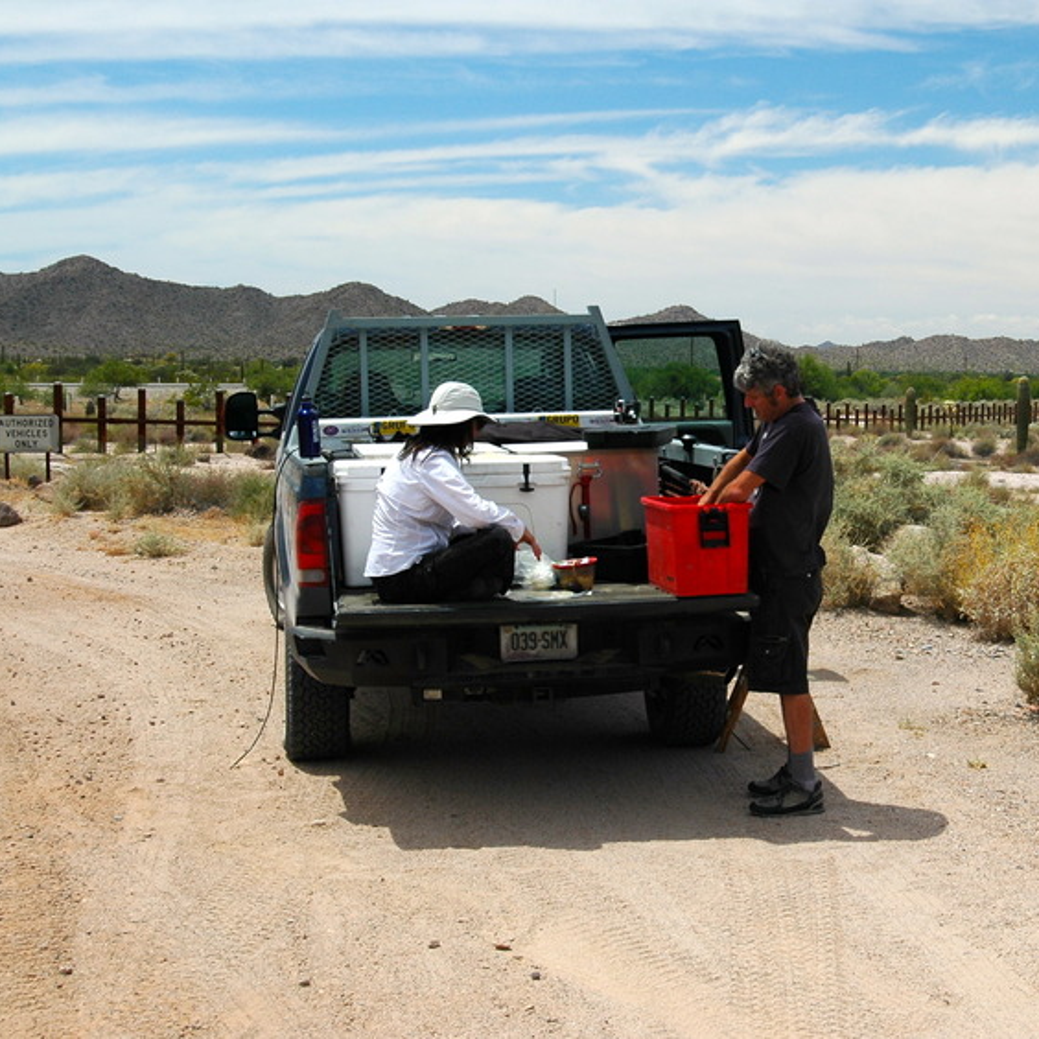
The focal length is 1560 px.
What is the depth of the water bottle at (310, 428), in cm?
827.3
